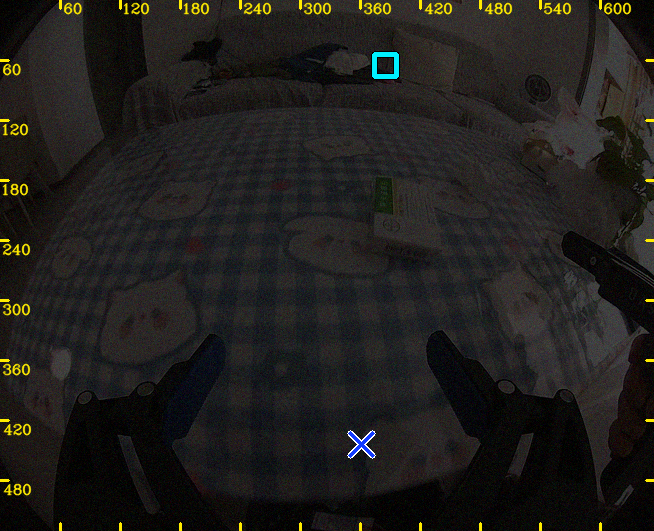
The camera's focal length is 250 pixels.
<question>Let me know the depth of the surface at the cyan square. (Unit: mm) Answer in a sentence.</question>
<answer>The surface at the cyan square lies at roughly 1118 millimeters from the camera.</answer>
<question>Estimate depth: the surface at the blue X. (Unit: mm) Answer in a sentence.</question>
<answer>The surface at the blue X has a depth from the camera of 123 millimeters.</answer>
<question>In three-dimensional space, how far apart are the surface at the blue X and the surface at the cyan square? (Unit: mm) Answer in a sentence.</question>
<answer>The Euclidean distance from the surface at the blue X to the surface at the cyan square measures 1694 millimeters.</answer>
